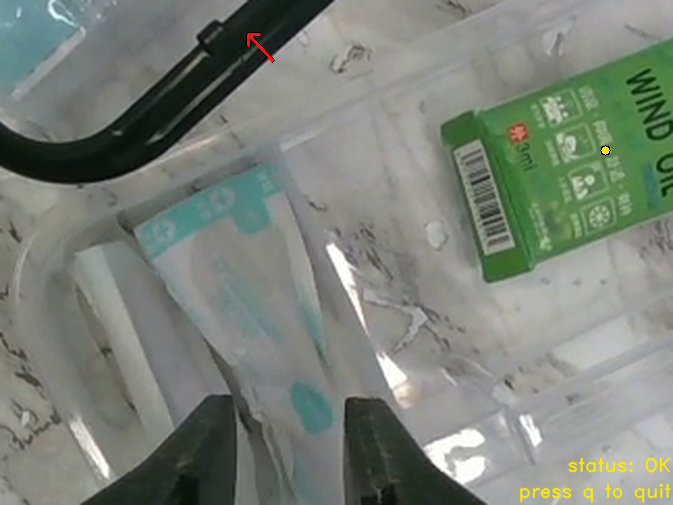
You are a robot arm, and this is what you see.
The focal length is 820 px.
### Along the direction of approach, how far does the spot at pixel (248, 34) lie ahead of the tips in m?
Close to 0.017 meters.

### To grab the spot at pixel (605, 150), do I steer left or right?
The answer is right.

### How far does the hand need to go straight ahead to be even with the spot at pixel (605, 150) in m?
About 0.042 meters along the axis.

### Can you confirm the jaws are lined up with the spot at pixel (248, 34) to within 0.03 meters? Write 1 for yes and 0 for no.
0

